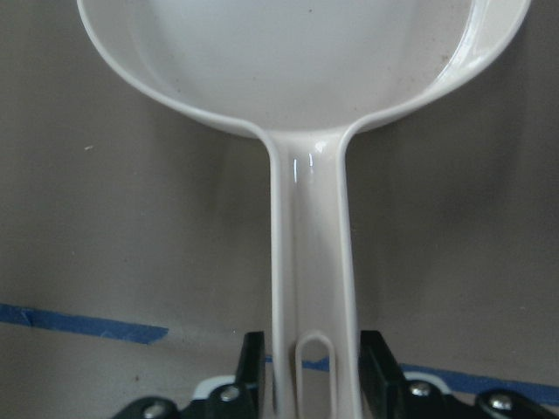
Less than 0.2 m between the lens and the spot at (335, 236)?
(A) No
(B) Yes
B
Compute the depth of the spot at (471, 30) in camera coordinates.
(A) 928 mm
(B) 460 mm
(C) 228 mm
C
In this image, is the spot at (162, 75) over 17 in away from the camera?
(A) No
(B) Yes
A
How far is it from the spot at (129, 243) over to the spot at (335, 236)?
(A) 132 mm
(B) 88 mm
A
